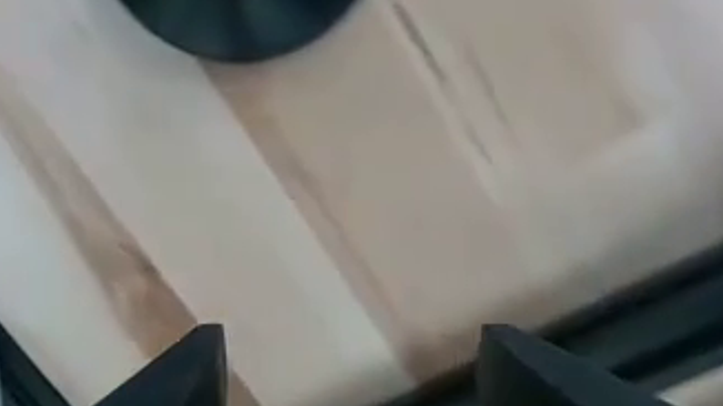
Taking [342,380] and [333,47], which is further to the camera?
[342,380]

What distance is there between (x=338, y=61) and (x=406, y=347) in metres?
0.08

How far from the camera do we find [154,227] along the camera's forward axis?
194mm

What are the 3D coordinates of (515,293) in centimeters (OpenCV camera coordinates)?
(4.0, 2.4, 19.3)

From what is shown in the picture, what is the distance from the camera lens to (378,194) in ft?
0.61

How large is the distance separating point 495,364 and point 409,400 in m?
0.11

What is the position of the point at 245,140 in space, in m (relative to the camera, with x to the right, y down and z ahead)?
(-0.030, -0.016, 0.184)

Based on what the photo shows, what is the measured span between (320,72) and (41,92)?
7.3 cm

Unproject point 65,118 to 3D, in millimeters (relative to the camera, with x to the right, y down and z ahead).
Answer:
(-78, -22, 184)

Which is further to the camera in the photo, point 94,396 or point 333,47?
point 94,396

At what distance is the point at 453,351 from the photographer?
20.0cm

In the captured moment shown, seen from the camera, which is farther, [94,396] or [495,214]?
[94,396]

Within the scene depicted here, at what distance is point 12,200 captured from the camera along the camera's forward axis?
19.4 cm

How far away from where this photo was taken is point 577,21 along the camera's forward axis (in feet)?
0.56

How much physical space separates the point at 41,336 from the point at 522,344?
6.43 inches

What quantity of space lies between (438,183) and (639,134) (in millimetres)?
48

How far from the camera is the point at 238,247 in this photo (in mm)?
194

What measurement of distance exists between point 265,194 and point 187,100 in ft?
0.10

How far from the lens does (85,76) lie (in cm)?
18.0

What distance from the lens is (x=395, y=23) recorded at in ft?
0.56

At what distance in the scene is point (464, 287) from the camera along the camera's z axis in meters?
0.19
